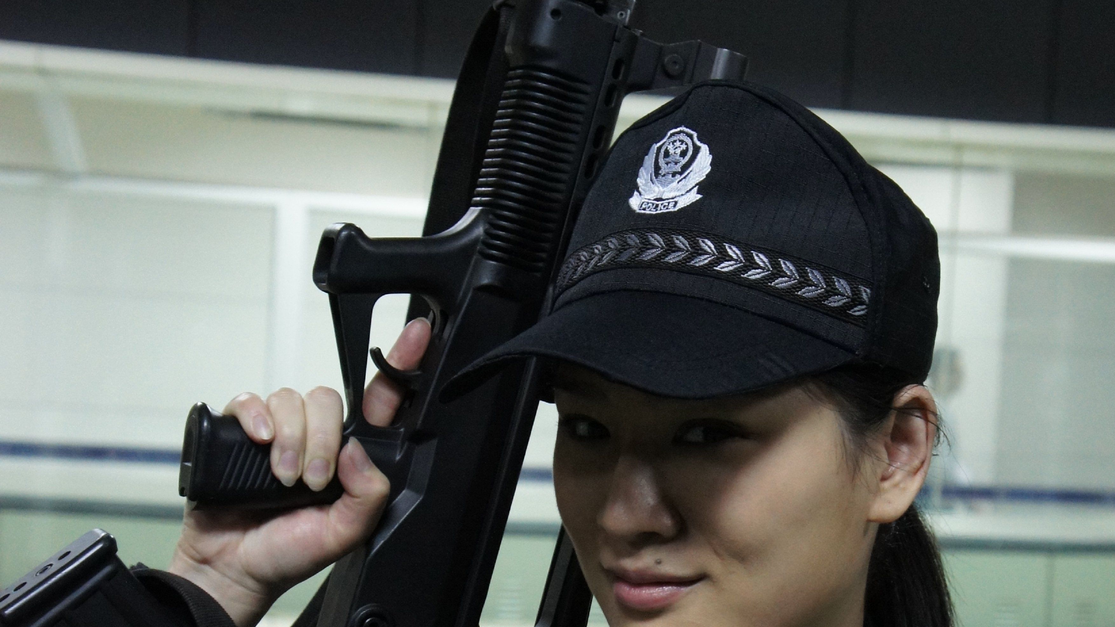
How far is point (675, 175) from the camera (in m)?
0.947
